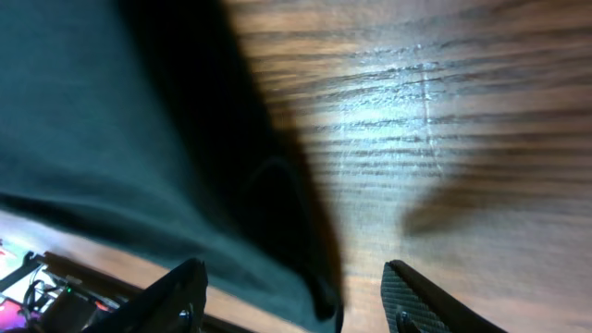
Between point (495,90) and point (342,158), the one closer to the camera is point (495,90).
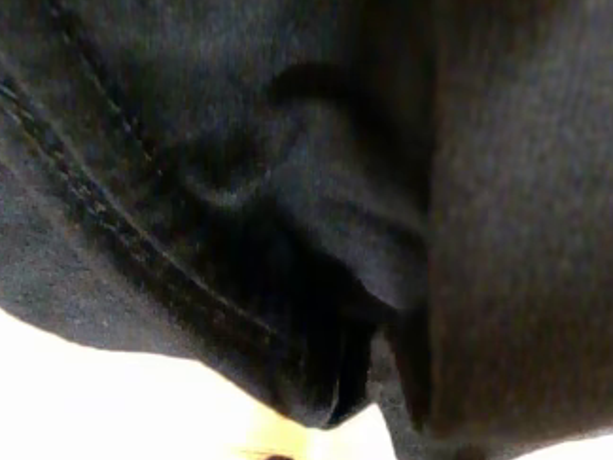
Between point (267,440) and point (67,99), the one closer to the camera is point (67,99).
